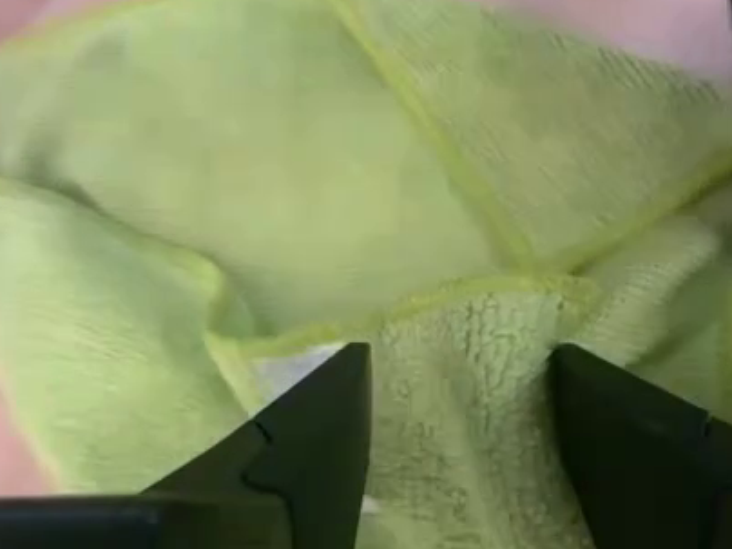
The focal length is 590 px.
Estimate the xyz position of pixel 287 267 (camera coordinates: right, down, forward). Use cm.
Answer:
(-2.0, -0.2, 15.6)

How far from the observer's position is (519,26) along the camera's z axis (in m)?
0.157

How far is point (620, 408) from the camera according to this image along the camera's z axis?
76 millimetres

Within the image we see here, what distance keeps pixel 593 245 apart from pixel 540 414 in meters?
0.043

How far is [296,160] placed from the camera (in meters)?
0.165

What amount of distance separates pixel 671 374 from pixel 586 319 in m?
0.020

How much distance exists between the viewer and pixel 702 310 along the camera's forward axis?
0.118 meters

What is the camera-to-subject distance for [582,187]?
0.138 m

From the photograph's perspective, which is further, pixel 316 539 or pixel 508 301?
pixel 508 301

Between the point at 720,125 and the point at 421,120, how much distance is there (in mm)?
73

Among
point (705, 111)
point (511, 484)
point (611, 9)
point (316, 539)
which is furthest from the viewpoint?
point (611, 9)

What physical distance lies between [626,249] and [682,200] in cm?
1.8

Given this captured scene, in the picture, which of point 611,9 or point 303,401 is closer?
point 303,401

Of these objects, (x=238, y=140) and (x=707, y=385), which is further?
(x=238, y=140)

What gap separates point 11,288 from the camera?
16.0cm

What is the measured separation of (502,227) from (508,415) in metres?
0.049

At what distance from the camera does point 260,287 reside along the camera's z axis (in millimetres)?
156

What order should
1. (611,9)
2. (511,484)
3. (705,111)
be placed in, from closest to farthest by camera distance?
1. (511,484)
2. (705,111)
3. (611,9)

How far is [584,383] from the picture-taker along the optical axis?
3.42 inches

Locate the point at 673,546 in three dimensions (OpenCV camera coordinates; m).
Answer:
(0.035, 0.031, 0.064)

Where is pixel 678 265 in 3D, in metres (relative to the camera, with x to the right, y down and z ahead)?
(0.068, -0.002, 0.122)

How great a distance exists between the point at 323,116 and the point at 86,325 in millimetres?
81

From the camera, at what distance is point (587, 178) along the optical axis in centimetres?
13.8
